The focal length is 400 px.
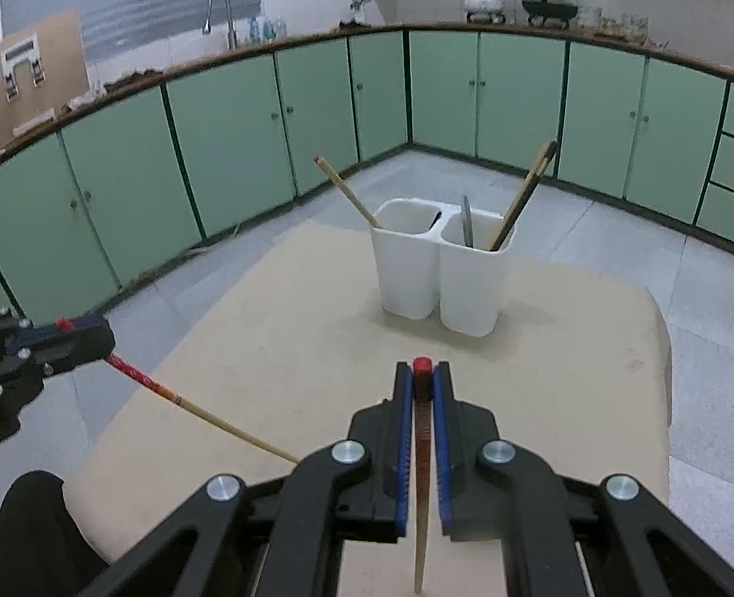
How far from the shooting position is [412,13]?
7.425ft

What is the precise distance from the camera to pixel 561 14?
1.412 metres

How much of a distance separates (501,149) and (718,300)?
4.264 ft

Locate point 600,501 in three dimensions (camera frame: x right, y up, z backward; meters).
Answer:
(0.042, -0.040, -0.059)

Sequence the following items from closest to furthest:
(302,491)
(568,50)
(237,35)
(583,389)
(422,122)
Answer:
1. (302,491)
2. (583,389)
3. (568,50)
4. (237,35)
5. (422,122)

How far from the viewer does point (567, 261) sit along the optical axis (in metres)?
1.335

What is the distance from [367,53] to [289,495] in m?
2.129

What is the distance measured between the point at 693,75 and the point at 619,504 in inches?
69.29

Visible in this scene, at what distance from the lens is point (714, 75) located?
2.981 feet

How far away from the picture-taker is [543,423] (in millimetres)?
344

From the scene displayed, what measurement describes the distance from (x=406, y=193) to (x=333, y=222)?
1.333 feet

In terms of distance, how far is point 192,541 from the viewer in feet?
0.187

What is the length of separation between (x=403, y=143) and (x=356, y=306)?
6.579 feet

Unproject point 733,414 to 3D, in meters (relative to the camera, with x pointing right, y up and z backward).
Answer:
(0.989, -0.347, -0.720)

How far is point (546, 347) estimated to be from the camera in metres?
0.415

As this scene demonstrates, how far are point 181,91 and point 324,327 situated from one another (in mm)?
1297

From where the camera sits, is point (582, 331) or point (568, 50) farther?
point (568, 50)

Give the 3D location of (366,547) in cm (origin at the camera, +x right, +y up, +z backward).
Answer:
(-0.7, -20.2, -28.1)

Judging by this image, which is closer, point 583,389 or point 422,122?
point 583,389

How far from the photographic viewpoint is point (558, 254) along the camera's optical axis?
1.371 metres

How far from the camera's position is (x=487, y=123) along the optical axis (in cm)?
185.6

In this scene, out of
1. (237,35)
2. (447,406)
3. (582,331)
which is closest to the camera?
(447,406)
